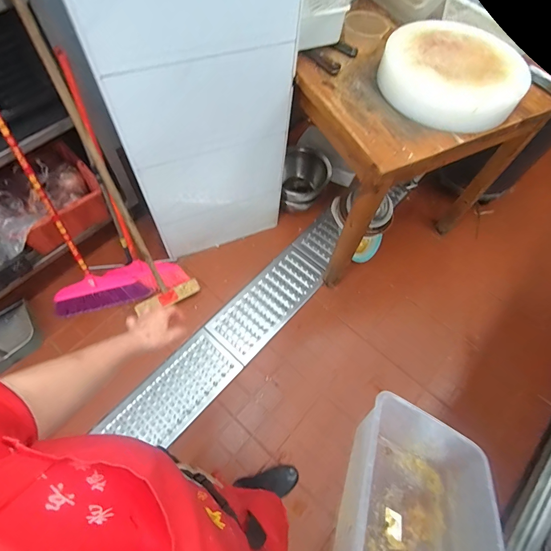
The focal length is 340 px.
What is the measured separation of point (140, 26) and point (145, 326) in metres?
0.674

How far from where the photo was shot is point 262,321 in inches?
55.66

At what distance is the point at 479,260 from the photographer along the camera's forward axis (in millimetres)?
1625

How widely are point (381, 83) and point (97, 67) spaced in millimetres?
733

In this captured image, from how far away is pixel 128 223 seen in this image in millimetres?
1178

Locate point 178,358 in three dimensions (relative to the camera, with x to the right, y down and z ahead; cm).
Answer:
(-38.4, 32.8, 133.9)

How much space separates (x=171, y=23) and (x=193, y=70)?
121 millimetres

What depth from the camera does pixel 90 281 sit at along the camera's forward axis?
1357 millimetres

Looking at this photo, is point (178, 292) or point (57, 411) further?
point (178, 292)

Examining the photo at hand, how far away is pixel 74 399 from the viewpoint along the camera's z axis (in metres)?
0.403

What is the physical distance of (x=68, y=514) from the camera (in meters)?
0.193

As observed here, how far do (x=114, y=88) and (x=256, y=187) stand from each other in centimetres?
61.4

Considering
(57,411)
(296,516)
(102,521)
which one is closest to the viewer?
(102,521)

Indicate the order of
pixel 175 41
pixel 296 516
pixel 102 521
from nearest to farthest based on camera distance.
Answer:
pixel 102 521 → pixel 175 41 → pixel 296 516

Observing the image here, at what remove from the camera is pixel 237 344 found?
1364mm

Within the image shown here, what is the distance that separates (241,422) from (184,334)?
0.412 meters

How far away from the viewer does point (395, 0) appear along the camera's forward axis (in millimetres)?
1083

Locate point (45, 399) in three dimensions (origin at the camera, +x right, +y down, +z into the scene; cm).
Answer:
(-25.1, 13.5, 37.0)

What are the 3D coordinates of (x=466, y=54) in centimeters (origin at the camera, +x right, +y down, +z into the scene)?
(52.7, -61.0, 93.8)

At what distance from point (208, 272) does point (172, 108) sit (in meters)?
0.742

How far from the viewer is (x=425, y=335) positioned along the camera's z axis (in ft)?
4.334

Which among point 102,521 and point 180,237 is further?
point 180,237

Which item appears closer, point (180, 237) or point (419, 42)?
point (419, 42)
